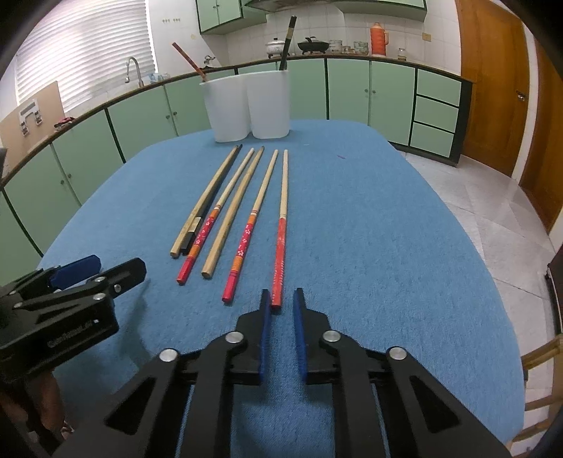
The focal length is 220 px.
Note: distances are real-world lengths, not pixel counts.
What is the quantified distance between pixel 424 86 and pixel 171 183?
5.933 feet

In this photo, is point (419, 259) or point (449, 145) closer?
point (419, 259)

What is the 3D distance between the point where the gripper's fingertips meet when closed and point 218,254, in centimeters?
6.1

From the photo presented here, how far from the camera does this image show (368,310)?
4.53 inches

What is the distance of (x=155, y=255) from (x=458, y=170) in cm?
204.7

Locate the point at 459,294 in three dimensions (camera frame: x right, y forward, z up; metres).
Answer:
(0.125, 0.110, -0.038)

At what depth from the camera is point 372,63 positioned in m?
1.137

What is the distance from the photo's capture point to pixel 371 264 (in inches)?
5.50

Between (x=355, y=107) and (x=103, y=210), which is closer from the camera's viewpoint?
(x=103, y=210)

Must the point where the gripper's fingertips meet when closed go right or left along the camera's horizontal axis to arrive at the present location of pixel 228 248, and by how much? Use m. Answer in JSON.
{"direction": "left", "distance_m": 0.042}

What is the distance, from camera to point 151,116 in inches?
46.36

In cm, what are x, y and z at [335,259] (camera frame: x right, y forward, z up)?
(3.7, 14.7, -1.3)

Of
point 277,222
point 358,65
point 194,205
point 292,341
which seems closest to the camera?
point 292,341

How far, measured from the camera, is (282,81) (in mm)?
276

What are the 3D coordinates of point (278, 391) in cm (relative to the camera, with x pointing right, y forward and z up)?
(-0.2, 8.8, -7.5)

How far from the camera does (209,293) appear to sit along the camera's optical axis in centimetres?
13.5

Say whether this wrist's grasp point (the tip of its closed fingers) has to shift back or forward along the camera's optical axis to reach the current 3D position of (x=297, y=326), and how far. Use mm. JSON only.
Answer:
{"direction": "back", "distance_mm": 34}

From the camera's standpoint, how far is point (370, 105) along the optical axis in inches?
55.37

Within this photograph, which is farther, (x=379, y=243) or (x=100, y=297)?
(x=379, y=243)

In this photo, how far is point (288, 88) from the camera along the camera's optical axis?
0.971 ft

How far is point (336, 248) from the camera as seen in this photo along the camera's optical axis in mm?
154

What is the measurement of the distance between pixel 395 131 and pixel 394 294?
1835mm

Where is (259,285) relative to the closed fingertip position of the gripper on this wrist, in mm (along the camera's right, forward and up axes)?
(-15, 8, 7)

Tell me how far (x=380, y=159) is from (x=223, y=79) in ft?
0.897

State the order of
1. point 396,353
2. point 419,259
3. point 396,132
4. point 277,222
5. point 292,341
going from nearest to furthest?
point 396,353 → point 292,341 → point 419,259 → point 277,222 → point 396,132

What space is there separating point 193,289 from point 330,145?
0.281 meters

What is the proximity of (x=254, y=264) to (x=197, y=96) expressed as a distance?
193.3cm
